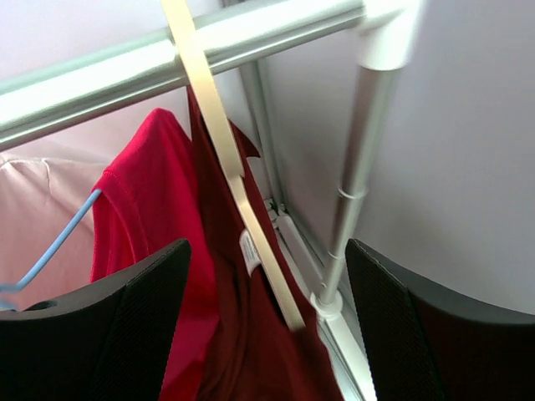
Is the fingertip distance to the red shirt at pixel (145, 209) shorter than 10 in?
Yes.
